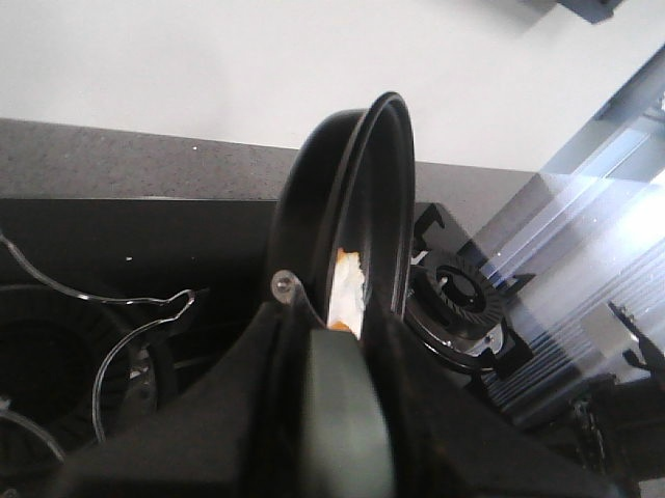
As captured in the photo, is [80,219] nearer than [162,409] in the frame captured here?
No

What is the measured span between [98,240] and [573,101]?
2.792ft

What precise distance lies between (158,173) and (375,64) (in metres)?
0.288

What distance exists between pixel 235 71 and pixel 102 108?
13.4 cm

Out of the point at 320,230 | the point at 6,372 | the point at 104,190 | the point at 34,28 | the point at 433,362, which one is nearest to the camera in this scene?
the point at 433,362

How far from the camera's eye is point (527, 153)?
1.018 metres

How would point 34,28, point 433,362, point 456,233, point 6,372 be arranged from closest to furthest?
point 433,362 → point 6,372 → point 34,28 → point 456,233

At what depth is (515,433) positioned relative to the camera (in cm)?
7.2

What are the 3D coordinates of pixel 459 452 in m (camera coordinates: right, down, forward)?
(0.016, 0.028, 0.064)

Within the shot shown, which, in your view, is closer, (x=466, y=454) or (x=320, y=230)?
(x=466, y=454)

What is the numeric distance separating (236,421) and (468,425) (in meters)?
0.032

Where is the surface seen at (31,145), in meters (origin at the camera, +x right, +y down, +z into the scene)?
(-0.273, -0.073, 0.466)

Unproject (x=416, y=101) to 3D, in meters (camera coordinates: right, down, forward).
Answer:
(0.117, -0.176, 0.720)

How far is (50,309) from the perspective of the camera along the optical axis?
1.071ft

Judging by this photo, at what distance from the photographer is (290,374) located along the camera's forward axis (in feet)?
0.330

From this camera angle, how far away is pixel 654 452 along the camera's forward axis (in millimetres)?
333

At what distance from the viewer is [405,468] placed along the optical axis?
7.4 cm

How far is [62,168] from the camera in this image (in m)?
0.468

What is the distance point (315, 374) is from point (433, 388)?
0.020m

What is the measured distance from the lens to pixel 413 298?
0.565 meters

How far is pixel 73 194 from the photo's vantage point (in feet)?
1.489

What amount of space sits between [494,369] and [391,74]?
1.235 ft

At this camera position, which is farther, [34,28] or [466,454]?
[34,28]
